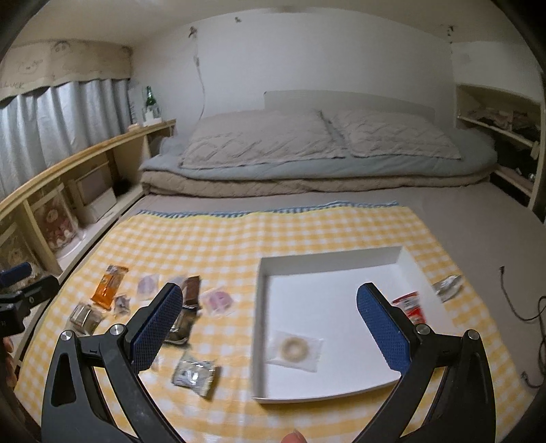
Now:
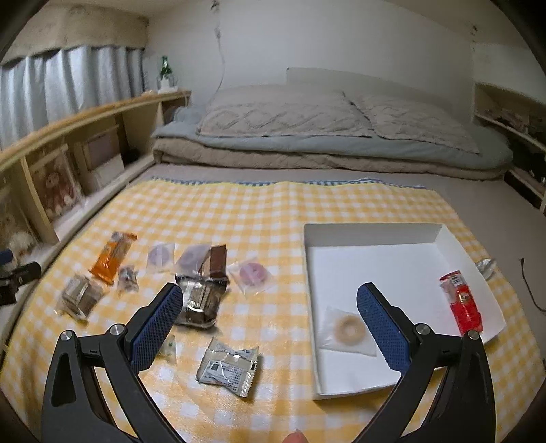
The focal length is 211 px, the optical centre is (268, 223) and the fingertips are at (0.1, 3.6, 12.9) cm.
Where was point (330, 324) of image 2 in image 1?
[277, 344]
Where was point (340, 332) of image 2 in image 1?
[285, 350]
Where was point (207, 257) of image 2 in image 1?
[184, 286]
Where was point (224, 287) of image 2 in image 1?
[195, 312]
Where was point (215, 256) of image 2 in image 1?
[190, 286]
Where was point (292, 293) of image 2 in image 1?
[249, 317]
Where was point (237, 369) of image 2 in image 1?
[200, 376]
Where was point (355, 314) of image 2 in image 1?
[299, 335]
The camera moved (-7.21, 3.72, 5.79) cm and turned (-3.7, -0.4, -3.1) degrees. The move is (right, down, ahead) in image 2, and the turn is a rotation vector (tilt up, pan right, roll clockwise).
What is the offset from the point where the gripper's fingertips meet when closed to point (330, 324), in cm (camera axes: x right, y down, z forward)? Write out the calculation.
In image 1: (277, 344)
Lens distortion: too large to triangulate
Estimated depth ≈ 23.4 cm
Right of the camera ≈ 7.7 cm
Down from the camera ≈ 12.6 cm
From the fingertips = (right, down, depth) - fingertips = (7.7, 12.6, 23.4) - (0.1, 3.6, 12.9) = (7.6, 9.0, 10.5) cm
Between the fingers? no
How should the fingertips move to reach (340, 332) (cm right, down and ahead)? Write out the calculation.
In image 1: (285, 350)
Lens distortion: too large to triangulate
Estimated depth ≈ 22.4 cm
Right of the camera ≈ 8.9 cm
Down from the camera ≈ 13.3 cm
From the fingertips = (right, down, depth) - fingertips = (8.9, 13.3, 22.4) - (0.1, 3.6, 12.9) = (8.8, 9.7, 9.5) cm
Between the fingers? no
